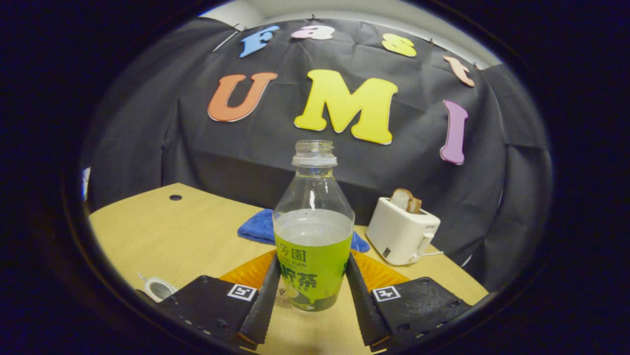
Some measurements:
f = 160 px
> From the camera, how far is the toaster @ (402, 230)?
339mm
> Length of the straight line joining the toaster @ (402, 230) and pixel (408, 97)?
564mm
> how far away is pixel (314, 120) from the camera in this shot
547mm
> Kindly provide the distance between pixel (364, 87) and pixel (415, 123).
252mm
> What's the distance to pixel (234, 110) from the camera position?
573mm
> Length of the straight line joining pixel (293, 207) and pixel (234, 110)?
701mm
